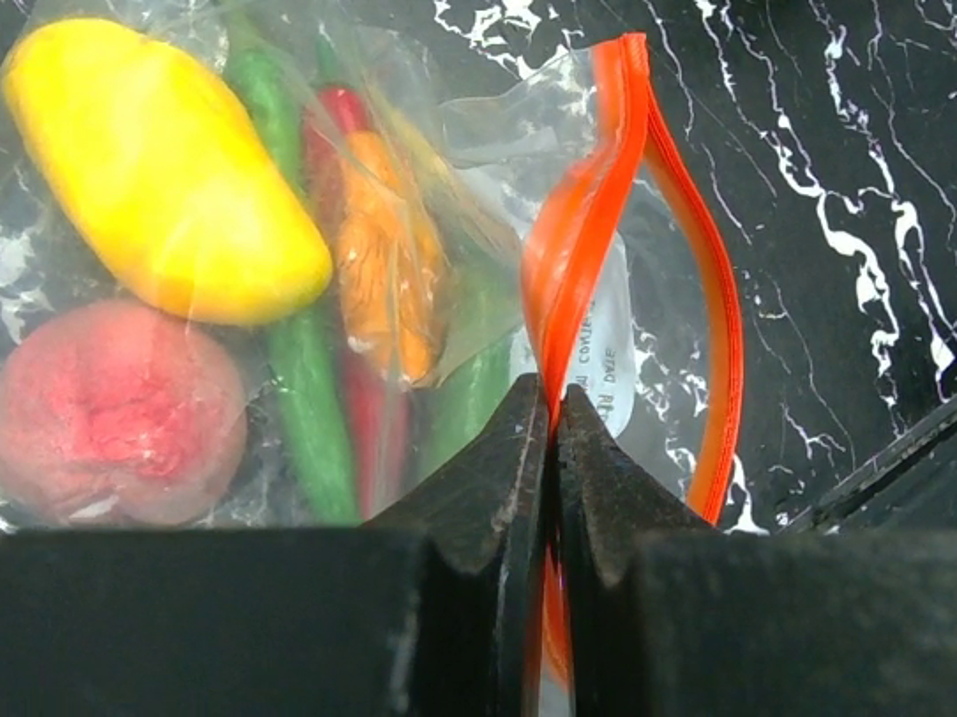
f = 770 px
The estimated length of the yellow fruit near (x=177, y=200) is 11.1 cm.
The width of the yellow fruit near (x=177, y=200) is 6.1 cm.
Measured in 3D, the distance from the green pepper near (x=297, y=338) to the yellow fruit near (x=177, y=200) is 5.7 cm.
